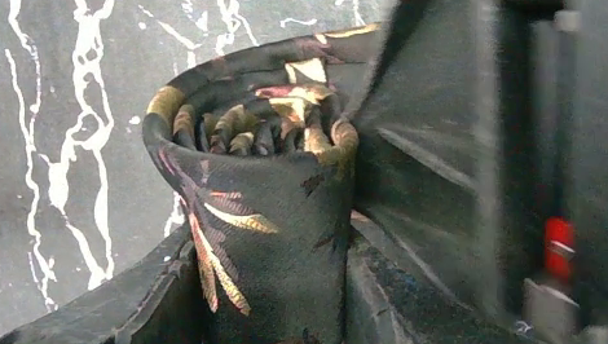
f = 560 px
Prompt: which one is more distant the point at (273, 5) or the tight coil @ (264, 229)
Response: point at (273, 5)

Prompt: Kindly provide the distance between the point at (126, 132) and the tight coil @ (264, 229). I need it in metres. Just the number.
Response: 0.153

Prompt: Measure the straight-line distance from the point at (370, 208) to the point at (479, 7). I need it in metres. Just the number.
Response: 0.068

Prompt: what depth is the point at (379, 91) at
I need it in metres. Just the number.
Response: 0.118

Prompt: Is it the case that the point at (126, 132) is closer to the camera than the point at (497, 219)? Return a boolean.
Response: false

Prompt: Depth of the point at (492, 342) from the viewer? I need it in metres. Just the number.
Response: 0.074

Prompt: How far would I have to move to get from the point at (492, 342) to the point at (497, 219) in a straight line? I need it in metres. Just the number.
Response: 0.016

